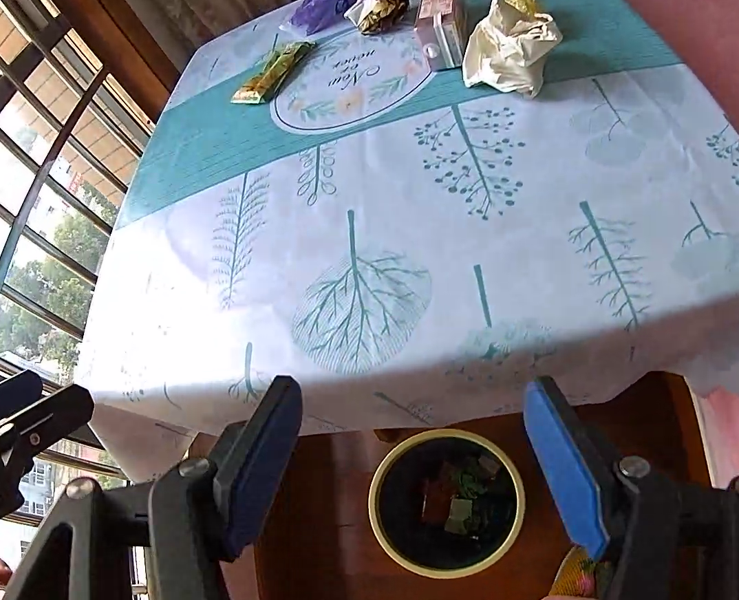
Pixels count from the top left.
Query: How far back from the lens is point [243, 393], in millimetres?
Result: Point [243, 393] sits about 288 mm away.
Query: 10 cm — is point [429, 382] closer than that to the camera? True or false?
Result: False.
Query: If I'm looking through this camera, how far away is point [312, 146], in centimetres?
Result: It's roughly 37.0 cm from the lens.
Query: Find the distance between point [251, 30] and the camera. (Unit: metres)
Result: Depth: 0.587 m.
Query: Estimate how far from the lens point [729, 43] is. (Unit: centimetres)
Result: It's about 39.2 cm away.
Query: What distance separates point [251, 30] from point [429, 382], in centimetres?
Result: ~64.9 cm
